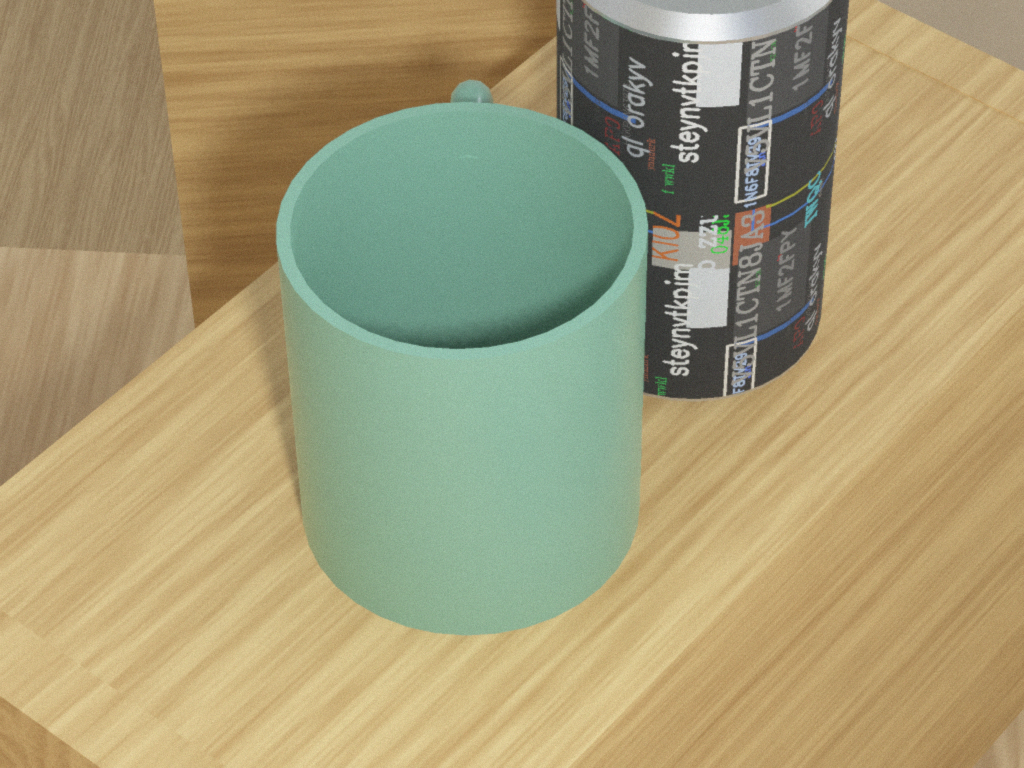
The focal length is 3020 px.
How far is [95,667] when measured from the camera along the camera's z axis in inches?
26.98

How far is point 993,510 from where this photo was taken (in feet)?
2.692

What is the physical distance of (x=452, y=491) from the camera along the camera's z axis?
65.4cm

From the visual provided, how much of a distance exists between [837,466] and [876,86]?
0.139 meters

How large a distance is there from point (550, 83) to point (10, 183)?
61.49 inches

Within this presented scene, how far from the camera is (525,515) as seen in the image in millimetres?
663

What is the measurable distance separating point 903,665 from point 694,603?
0.143 metres

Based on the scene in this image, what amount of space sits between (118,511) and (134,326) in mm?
346

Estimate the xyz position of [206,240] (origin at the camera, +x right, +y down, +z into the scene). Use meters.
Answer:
(-0.095, -0.045, 0.939)

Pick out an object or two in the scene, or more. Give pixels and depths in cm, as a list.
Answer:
- mug [471,435]: 64.1 cm

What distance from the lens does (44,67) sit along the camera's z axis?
95.40 inches

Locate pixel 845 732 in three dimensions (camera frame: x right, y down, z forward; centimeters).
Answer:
(8.9, 9.3, 80.9)

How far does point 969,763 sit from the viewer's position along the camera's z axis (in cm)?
91.9

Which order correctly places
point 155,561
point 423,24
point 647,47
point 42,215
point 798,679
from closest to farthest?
1. point 647,47
2. point 155,561
3. point 798,679
4. point 423,24
5. point 42,215

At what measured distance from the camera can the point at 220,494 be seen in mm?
721

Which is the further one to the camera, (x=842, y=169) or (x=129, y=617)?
(x=842, y=169)

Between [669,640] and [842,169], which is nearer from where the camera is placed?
[669,640]

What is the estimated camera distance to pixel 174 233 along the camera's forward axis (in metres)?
2.290
